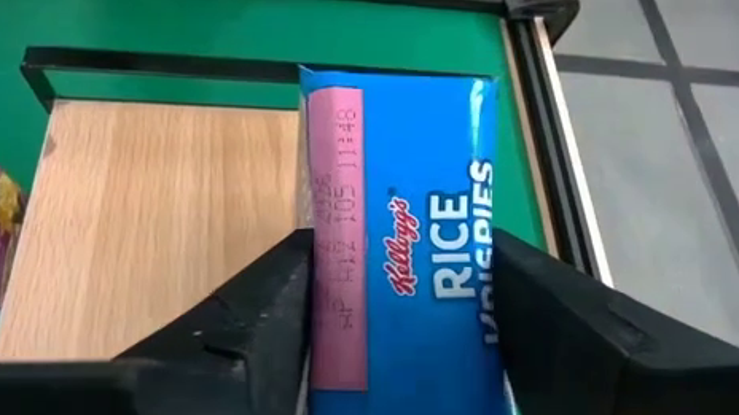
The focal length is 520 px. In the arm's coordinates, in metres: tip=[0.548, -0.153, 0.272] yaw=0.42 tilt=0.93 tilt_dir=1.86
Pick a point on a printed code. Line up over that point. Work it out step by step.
Printed code: pixel (332, 282)
Going straight down, the gripper lands at: (409, 257)
Offset right in the image ≈ -0.018 m
Offset up in the image ≈ -0.011 m
Image right, in the arm's axes = (cos(yaw), sin(yaw)) = (cos(0.42), sin(0.42)) = (0.913, 0.408)
Image up, in the arm's axes = (-sin(yaw), cos(yaw)) = (-0.408, 0.913)
Move = offset right × image right + offset up × image up = -0.018 × (0.913, 0.408) + (-0.011) × (-0.408, 0.913) = (-0.012, -0.017) m
Target = tip + move = (0.548, -0.153) + (-0.012, -0.017) = (0.536, -0.170) m
Length of the move = √((-0.012)² + (-0.017)²) = 0.021 m
Lined up before the move (within 0.02 m)? 0.021 ≥ 0.02, so no
